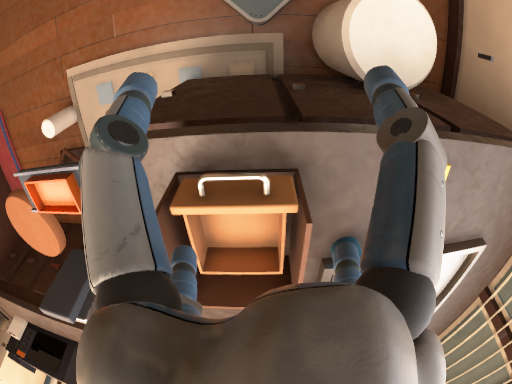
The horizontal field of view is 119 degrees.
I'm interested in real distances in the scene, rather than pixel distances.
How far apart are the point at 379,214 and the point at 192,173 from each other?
408 millimetres

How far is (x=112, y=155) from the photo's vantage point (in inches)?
2.53

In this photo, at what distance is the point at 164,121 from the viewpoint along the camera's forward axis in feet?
1.740

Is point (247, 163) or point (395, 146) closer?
point (395, 146)

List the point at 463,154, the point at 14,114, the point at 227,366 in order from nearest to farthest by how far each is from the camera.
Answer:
the point at 227,366 < the point at 463,154 < the point at 14,114

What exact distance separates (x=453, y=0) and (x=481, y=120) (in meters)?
0.902

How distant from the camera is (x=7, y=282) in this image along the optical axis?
46.13 inches

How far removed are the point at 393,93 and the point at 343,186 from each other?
0.392 meters

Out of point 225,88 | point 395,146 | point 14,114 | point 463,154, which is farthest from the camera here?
point 14,114

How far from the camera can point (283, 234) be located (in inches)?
14.96

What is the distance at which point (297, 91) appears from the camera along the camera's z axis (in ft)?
2.437

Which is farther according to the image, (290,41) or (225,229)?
(290,41)

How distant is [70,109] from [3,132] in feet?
3.116

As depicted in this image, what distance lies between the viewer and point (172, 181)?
1.368 ft

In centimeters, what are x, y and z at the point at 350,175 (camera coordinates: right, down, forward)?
(17.9, -3.1, 44.5)

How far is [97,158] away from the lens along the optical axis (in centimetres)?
6.3

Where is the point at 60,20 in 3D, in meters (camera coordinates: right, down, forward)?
(-1.185, -1.039, 0.900)

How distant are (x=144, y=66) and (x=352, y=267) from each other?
1374mm

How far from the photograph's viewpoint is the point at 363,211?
0.494 meters

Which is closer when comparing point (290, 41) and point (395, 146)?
point (395, 146)

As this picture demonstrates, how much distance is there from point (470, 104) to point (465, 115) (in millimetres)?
570

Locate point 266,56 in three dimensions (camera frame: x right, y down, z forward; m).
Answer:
(0.052, -0.673, 1.101)

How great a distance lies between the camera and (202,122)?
1.714 feet
